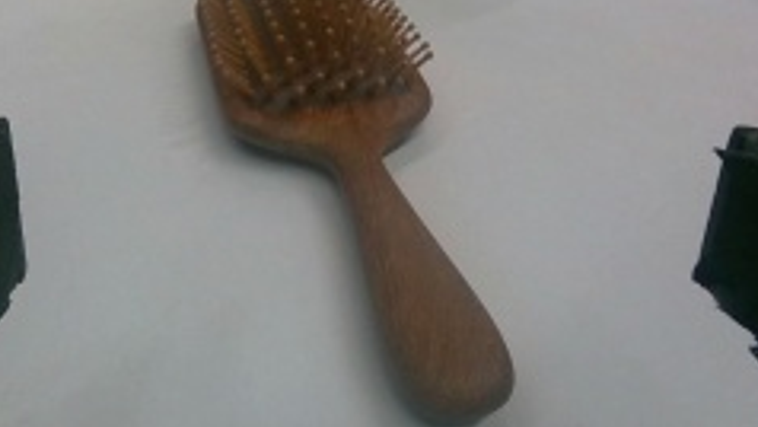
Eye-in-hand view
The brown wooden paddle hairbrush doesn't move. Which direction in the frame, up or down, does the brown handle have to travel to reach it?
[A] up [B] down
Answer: A
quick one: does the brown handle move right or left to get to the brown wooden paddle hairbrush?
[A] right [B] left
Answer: B
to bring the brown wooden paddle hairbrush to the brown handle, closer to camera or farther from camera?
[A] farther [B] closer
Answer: B
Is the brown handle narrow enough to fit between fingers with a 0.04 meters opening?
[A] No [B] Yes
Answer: B
